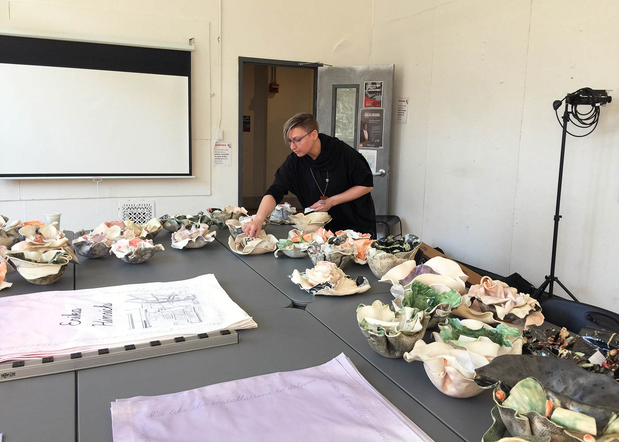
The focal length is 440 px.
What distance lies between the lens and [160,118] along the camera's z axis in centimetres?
444

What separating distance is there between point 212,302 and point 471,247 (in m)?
3.32

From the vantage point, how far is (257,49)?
4777 mm

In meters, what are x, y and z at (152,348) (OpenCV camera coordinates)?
(-0.36, 0.30, 1.03)

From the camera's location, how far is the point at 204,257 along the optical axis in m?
1.93

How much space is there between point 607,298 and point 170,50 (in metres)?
4.31

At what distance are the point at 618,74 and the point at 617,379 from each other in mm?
2782

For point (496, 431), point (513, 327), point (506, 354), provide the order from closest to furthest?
point (496, 431), point (506, 354), point (513, 327)

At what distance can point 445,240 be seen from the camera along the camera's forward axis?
4418 millimetres

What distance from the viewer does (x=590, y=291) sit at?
3152 mm

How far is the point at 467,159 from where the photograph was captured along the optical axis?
4.09m

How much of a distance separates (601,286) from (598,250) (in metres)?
0.25

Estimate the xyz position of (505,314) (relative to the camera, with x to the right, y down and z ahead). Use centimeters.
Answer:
(52, 25, 118)

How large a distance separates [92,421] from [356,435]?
1.50 ft

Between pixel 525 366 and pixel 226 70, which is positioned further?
pixel 226 70

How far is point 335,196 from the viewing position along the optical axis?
2762 millimetres

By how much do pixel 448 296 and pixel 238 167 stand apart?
3.99m

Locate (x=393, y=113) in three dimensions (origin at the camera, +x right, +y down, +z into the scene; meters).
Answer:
(0.95, -1.22, 4.99)

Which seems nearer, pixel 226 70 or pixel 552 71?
pixel 552 71

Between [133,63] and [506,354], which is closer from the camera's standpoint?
[506,354]

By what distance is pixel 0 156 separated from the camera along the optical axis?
156 inches

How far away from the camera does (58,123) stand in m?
4.10

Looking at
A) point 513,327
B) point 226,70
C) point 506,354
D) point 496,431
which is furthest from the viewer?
point 226,70
